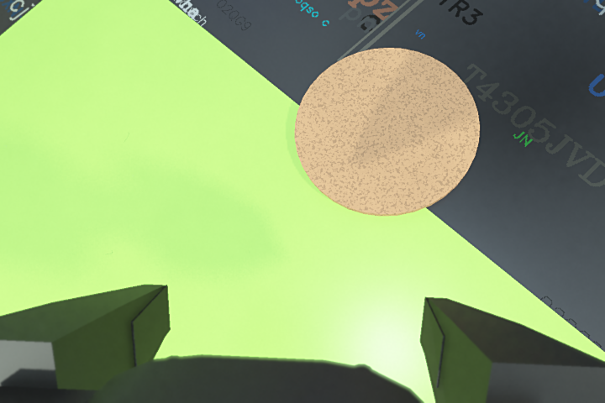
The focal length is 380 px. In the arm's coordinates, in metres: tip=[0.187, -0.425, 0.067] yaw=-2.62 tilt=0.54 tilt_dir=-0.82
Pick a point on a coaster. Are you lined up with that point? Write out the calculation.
Coaster: at (386, 132)
Spot straight below the gripper: (320, 313)
Gap right in the picture: about 0.030 m
Gap up in the picture: about 0.092 m
Picture right, in the arm's axes = (cos(yaw), sin(yaw)) = (cos(-2.62), sin(-2.62)) = (-0.867, -0.498)
Picture up, in the arm's axes = (-sin(yaw), cos(yaw)) = (0.498, -0.867)
Move = gap right * picture right + gap up * picture up = 0.030 * (-0.867, -0.498) + 0.092 * (0.498, -0.867) = (0.020, -0.095) m
New position = tip + move = (0.187, -0.425) + (0.020, -0.095) = (0.207, -0.520) m
Length of the move = sqrt(0.020^2 + (-0.095)^2) = 0.097 m
Lined up (within 0.02 m)? 0.097 >= 0.02, so no
